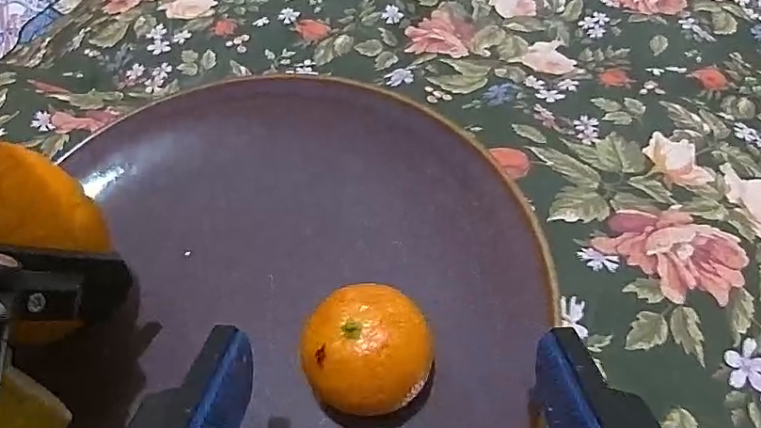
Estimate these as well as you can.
Looking through the camera, the matt woven floral cloth is about 282 millimetres away.
For the small mandarin, the width is 33 millimetres.
Along the camera's viewing axis, the plate is 197 millimetres out.
